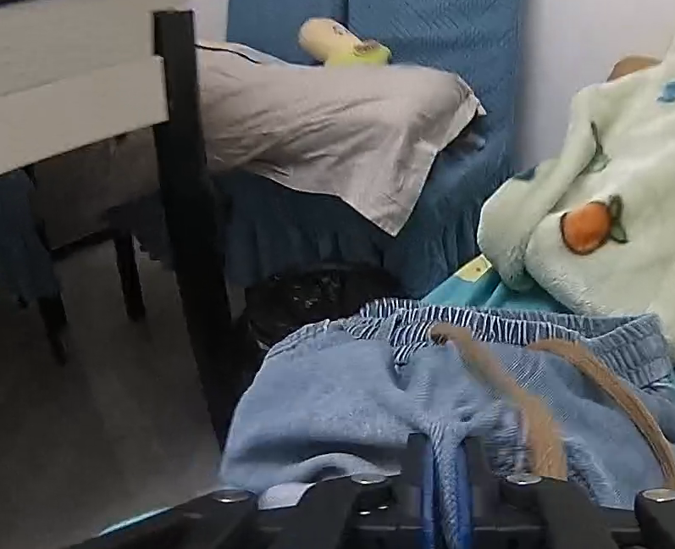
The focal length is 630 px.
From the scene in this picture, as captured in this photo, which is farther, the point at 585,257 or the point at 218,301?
the point at 218,301

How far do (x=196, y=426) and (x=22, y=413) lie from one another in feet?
1.24

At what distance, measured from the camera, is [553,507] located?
0.279 feet

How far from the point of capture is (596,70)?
98.7 cm

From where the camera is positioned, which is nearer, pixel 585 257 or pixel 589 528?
pixel 589 528

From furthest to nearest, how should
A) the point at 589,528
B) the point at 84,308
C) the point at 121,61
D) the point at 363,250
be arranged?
the point at 84,308 > the point at 363,250 > the point at 121,61 > the point at 589,528

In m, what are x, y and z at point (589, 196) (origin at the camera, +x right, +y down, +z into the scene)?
(0.216, -0.070, 0.517)

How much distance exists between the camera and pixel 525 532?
0.283 feet

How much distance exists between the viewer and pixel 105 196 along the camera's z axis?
40.90 inches

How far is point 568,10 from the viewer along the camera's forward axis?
0.98 meters

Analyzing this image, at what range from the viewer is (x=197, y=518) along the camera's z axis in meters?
0.09

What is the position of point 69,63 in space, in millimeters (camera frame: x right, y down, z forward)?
(-266, -203, 554)

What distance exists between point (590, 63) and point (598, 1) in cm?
11.2

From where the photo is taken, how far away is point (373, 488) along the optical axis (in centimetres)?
9.9

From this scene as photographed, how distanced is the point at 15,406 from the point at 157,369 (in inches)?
12.12

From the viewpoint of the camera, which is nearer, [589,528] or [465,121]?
[589,528]

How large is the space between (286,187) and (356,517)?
2.645 ft

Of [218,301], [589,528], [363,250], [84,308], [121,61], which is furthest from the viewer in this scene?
[84,308]

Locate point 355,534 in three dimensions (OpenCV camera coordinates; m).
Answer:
(0.002, 0.039, 0.089)

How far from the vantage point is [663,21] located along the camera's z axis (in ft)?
2.87

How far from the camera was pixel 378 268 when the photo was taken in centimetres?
91.4

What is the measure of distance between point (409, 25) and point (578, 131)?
596mm

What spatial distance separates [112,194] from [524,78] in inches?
29.68
